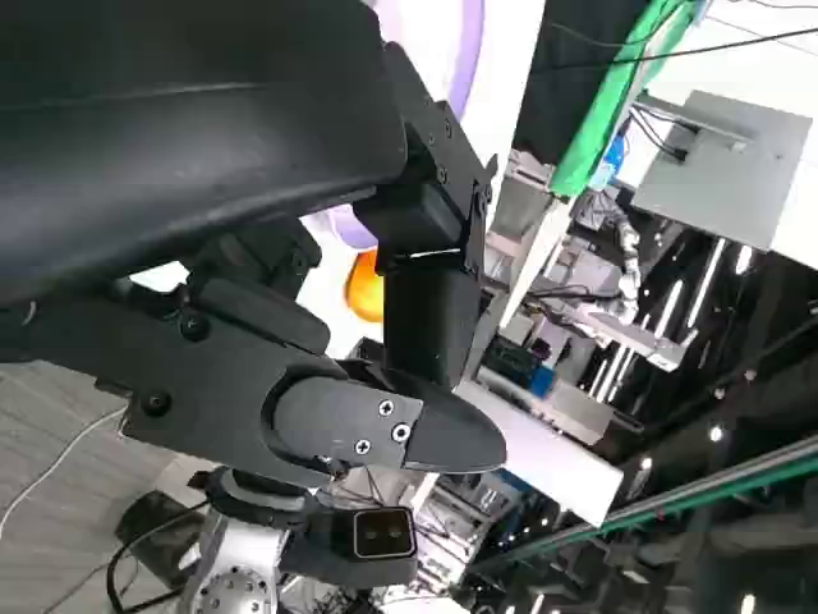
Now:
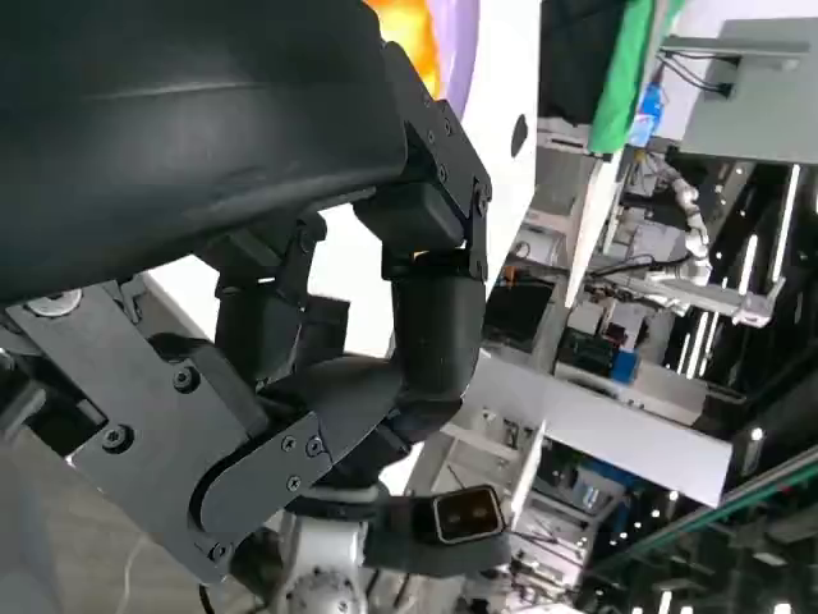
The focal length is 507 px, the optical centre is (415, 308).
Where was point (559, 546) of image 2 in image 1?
[450, 541]
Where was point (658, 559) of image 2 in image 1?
[539, 564]
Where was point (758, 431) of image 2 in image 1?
[648, 461]
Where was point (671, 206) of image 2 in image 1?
[613, 245]
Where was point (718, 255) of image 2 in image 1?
[646, 292]
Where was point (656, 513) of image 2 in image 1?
[545, 521]
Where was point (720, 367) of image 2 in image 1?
[627, 397]
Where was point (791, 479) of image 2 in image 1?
[668, 508]
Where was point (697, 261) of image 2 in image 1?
[626, 302]
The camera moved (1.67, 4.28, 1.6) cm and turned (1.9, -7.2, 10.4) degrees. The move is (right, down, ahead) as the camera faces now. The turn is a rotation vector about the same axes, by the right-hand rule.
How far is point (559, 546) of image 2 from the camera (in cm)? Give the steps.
Same point in image 1: (450, 541)
Lens distortion: small
Without the rotation = (450, 541) rotated by (-1.9, 7.2, -10.4) degrees = (561, 551)
Parallax in y = 551 - 546 = 5 px, too small to triangulate
Depth by eye: about 442.8 cm
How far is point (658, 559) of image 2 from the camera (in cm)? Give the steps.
Same point in image 1: (539, 564)
Lens distortion: small
Without the rotation = (539, 564) rotated by (-1.9, 7.2, -10.4) degrees = (661, 563)
Parallax in y = 563 - 559 = 4 px, too small to triangulate
Depth by eye: about 427.7 cm
